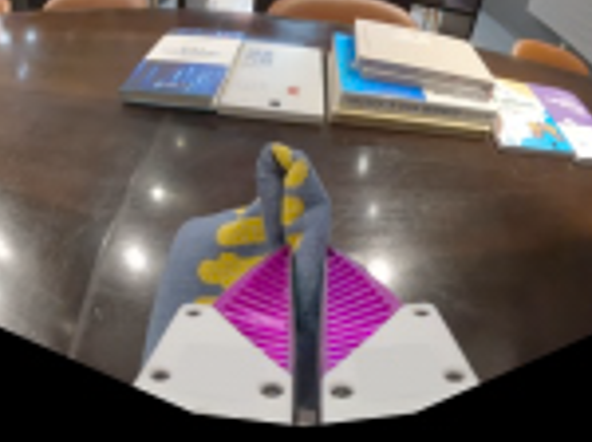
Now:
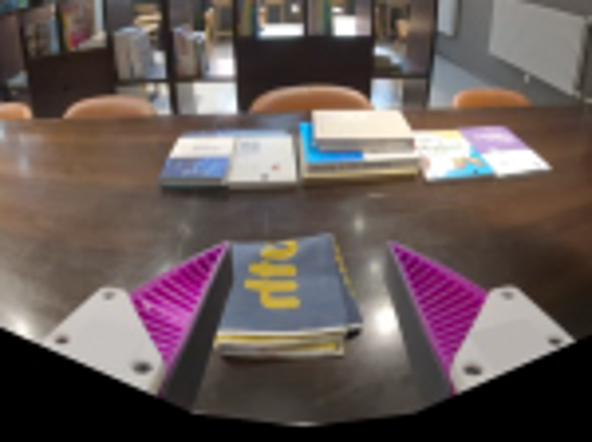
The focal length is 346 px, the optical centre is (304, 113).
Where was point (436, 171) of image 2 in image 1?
[510, 136]
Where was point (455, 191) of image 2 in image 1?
[531, 169]
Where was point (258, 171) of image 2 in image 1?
[267, 94]
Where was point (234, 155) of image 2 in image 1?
[236, 66]
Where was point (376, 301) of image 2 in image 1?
hidden
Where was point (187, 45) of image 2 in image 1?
out of view
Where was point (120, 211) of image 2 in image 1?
[61, 133]
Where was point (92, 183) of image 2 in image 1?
[41, 90]
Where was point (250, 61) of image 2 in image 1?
out of view
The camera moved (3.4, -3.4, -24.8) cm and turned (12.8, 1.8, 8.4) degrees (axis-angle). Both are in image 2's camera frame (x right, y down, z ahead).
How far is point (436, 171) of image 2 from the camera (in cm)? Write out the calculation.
Match in image 1: (510, 136)
Lens distortion: too large to triangulate
Depth by eye ≈ 73.6 cm
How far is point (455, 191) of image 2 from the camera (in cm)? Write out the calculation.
Match in image 1: (531, 169)
Lens distortion: too large to triangulate
Depth by eye ≈ 68.6 cm
